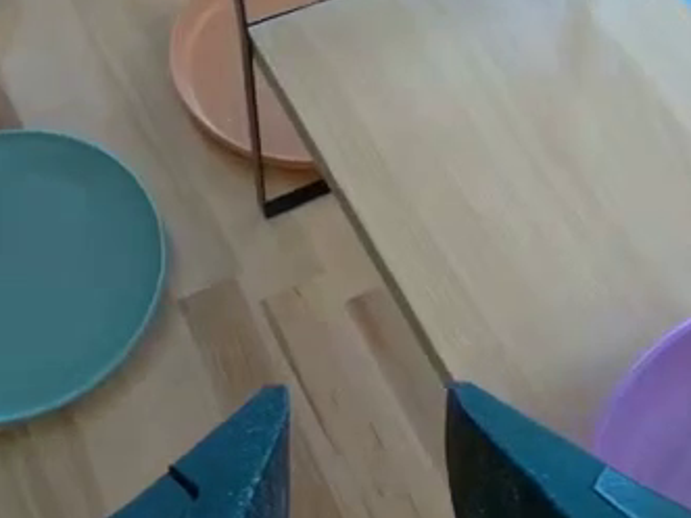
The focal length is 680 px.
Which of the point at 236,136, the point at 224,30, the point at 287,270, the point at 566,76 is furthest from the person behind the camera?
the point at 224,30

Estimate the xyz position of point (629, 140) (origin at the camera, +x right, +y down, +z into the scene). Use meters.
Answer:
(0.120, -0.050, 0.296)

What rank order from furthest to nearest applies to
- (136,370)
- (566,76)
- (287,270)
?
(287,270) → (136,370) → (566,76)

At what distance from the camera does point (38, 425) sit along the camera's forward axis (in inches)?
14.28

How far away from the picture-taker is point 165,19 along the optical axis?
497 mm

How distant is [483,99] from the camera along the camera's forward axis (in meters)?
0.300

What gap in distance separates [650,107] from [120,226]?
0.295 m

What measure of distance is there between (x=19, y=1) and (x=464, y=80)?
36.6 cm

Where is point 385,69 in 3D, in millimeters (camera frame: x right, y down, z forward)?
(17, -82, 303)

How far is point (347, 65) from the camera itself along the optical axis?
30.2 cm

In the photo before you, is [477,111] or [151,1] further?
[151,1]

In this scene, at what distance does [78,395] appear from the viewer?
356 millimetres

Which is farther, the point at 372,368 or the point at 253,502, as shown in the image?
the point at 372,368

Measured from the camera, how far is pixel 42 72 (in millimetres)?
468

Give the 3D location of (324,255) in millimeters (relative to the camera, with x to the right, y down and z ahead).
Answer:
(-14, -2, 425)

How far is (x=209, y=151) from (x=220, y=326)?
0.124m

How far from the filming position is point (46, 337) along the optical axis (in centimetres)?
38.3

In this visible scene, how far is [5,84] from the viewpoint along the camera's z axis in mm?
461

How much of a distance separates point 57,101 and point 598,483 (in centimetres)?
46.6

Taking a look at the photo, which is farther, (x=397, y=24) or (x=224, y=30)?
(x=224, y=30)

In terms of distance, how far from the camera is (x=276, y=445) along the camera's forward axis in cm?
8.2

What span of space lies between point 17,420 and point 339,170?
0.727 feet

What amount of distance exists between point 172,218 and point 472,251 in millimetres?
227
